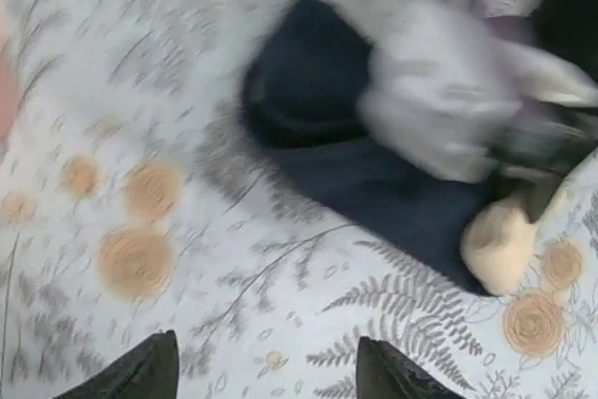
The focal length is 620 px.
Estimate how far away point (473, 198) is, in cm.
34.9
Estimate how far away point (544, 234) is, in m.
0.376
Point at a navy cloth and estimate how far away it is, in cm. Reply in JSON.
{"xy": [306, 81], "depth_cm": 34.7}
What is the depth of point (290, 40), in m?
0.353
